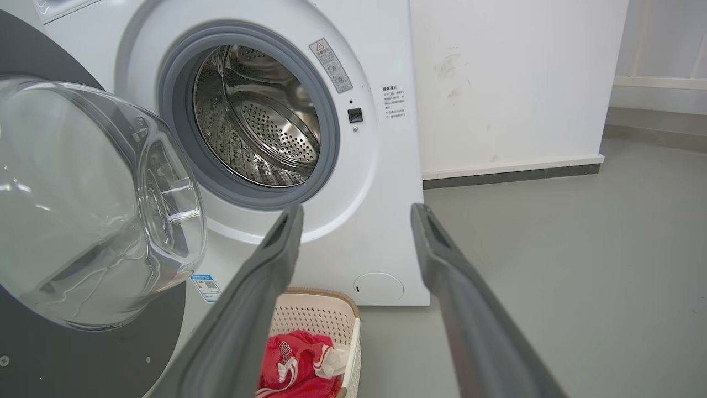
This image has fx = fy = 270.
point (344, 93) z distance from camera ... 435 millimeters
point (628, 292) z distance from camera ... 593 millimeters
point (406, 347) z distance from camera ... 595 millimeters
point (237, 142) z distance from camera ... 852 millimeters
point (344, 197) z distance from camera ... 533 millimeters
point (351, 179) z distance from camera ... 512 millimeters
